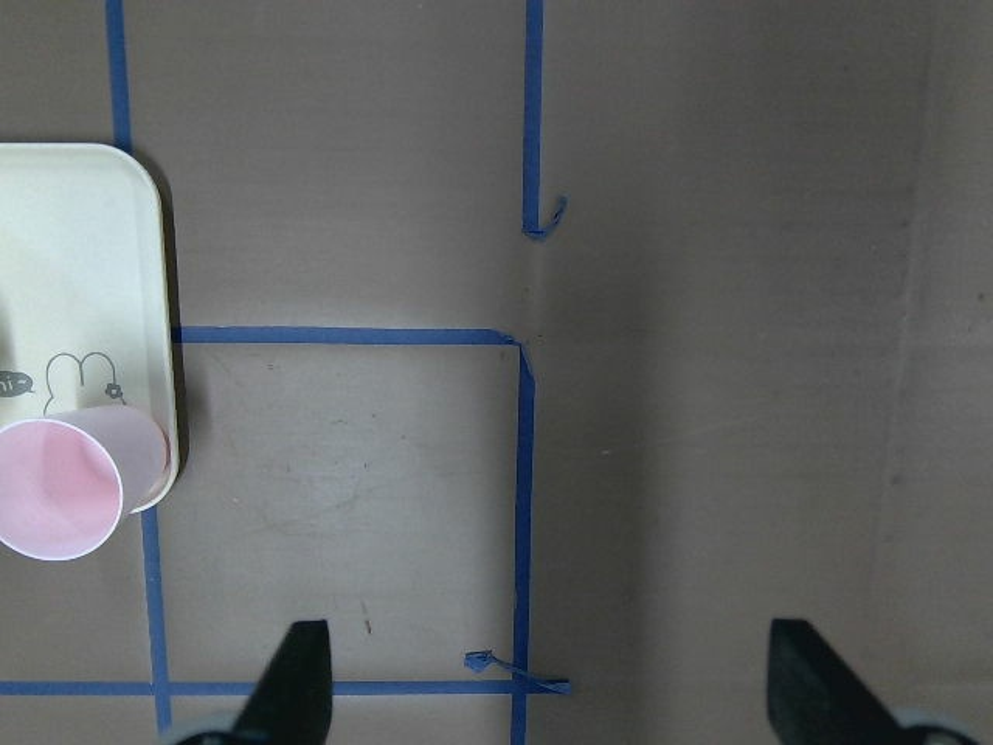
Q: how far is the pink IKEA cup off the gripper centerline, left or right? Answer in centimetres.
A: 27.5 cm to the left.
Q: How much farther forward along the approach axis is the pink IKEA cup than the fingertips? Answer in centimetres.
A: Roughly 27.9 cm.
